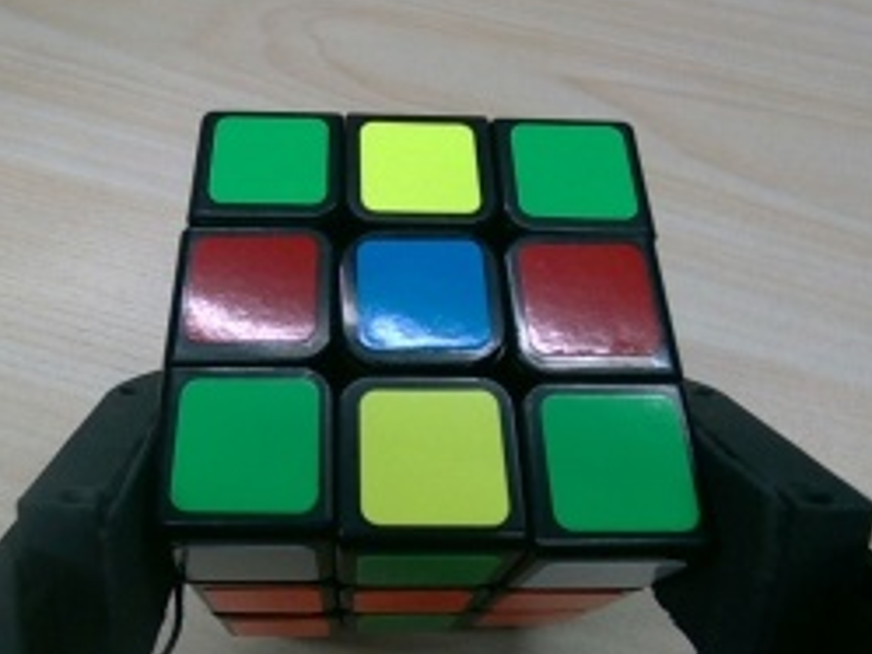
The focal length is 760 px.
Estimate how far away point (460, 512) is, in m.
0.07
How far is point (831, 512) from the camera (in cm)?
6.5
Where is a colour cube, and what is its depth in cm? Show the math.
Pixel: (428, 470)
Edges: (169, 374), (677, 374)
Size in pixels = 677 - 169 = 508 px
True size: about 5.3 cm
Depth = focal length * true size / size in pixels = 760 * 5.3 / 508 = 7.9 cm
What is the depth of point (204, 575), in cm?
8.0
